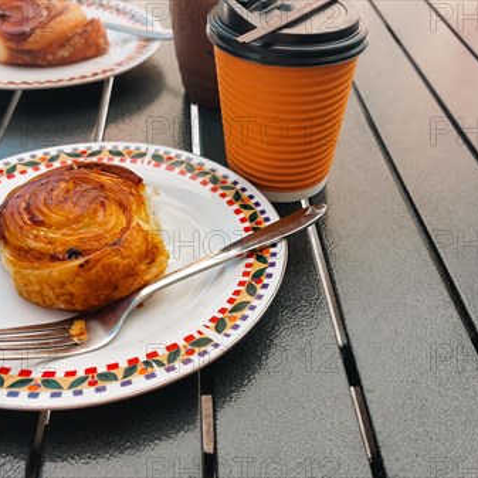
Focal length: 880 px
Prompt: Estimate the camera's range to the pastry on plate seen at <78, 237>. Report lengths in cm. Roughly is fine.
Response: roughly 42 centimeters

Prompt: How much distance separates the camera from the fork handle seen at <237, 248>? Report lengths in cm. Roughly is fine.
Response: roughly 45 centimeters

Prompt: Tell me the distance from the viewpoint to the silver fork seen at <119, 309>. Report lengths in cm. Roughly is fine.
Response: roughly 42 centimeters

